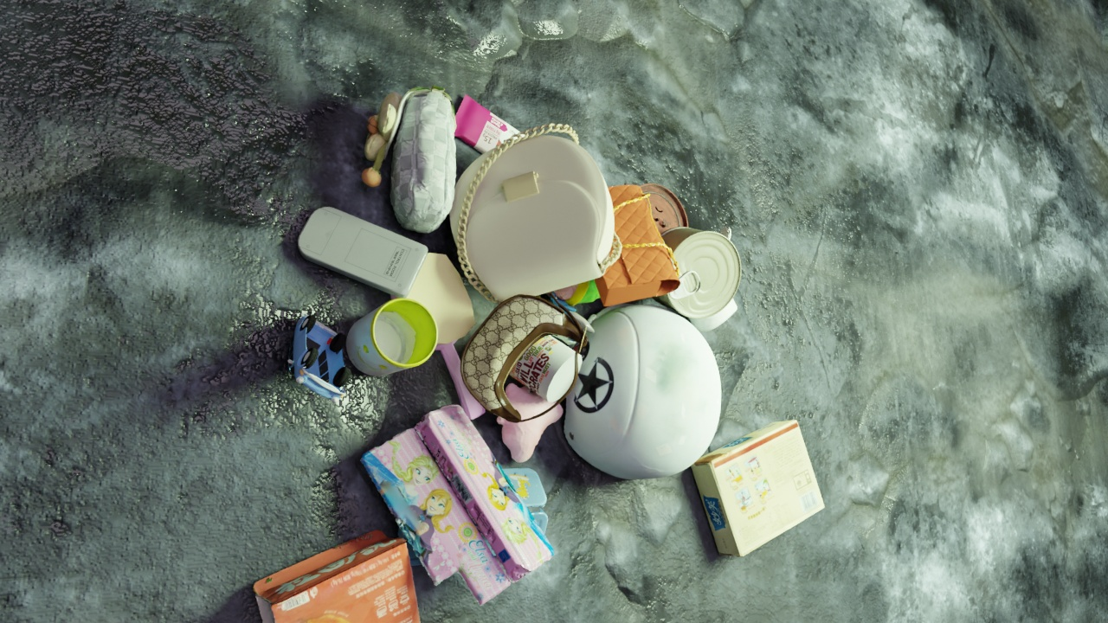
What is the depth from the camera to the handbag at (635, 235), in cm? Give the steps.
Edges: (636, 184), (636, 300)
Actual size across the line of sight ≈ 16.2 cm
Size in the image = 300 - 184 = 116 px
Focal length ≈ 790 px
Distance from the camera = focal length × actual size / size in the image = 790 × 16.2 / 116 = 110.3 cm
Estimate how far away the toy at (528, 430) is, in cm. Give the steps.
Edges: (540, 397), (512, 459)
Actual size across the line of sight ≈ 9.2 cm
Size in the image = √((540 - 512)² + (459 - 397)²) = 68 px
Distance from the camera = focal length × actual size / size in the image = 790 × 9.2 / 68 = 106.9 cm
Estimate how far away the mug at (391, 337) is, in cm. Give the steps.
Edges: (346, 337), (437, 337)
Actual size across the line of sight ≈ 11.1 cm
Size in the image = 437 - 346 = 91 px
Distance from the camera = focal length × actual size / size in the image = 790 × 11.1 / 91 = 96.4 cm
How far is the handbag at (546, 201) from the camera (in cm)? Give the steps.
Edges: (452, 234), (609, 191)
Actual size across the line of sight ≈ 21.8 cm
Size in the image = √((609 - 452)² + (234 - 191)²) = 163 px
Distance from the camera = focal length × actual size / size in the image = 790 × 21.8 / 163 = 105.7 cm
